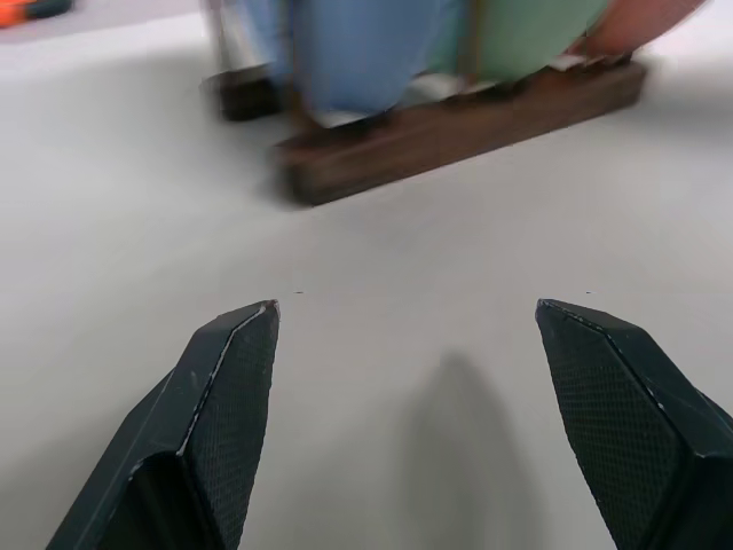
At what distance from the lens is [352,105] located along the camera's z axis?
0.173 metres

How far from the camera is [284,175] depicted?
17.9 cm

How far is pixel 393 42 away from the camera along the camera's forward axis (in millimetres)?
147

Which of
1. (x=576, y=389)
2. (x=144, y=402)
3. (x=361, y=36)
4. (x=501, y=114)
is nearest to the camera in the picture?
(x=144, y=402)

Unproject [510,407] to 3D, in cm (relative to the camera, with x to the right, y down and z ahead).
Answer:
(3.4, 3.1, 10.8)

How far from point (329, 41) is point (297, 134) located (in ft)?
0.131

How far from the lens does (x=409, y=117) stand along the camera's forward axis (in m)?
0.195

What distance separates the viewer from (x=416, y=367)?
118mm

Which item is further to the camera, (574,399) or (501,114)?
(501,114)

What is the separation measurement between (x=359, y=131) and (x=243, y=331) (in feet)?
0.418

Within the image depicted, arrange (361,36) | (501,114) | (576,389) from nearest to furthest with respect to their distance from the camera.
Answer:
(576,389), (361,36), (501,114)

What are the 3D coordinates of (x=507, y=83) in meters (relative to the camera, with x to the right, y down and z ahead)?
(0.066, -0.092, 0.213)

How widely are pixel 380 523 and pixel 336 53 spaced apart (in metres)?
0.140

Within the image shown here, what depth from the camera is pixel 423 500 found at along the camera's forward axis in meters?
0.093

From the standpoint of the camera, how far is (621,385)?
2.74 inches

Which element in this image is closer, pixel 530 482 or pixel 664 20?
pixel 530 482

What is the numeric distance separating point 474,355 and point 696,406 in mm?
60

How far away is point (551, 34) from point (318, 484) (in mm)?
195

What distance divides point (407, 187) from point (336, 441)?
0.384ft

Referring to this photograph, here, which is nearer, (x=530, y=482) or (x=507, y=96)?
(x=530, y=482)

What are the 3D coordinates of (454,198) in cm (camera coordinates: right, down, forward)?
(3.5, -3.1, 18.1)

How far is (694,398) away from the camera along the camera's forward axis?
63 mm

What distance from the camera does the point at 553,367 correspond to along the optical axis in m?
0.099
